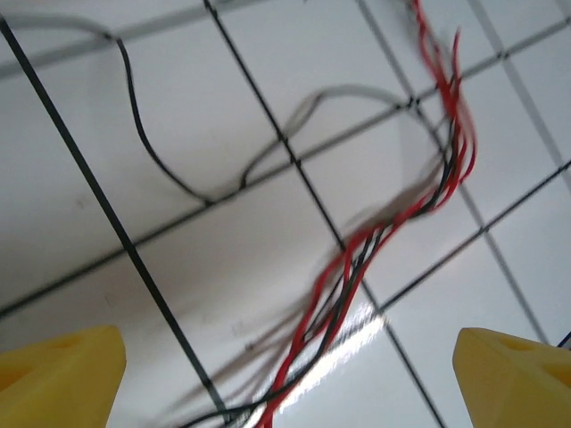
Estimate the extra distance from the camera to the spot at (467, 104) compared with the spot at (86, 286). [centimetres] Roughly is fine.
9
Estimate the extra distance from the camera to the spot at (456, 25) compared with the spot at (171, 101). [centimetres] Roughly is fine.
7
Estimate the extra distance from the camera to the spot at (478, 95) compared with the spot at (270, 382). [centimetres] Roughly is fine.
7
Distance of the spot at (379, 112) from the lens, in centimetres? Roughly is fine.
23
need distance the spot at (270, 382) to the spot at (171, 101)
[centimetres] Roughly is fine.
16
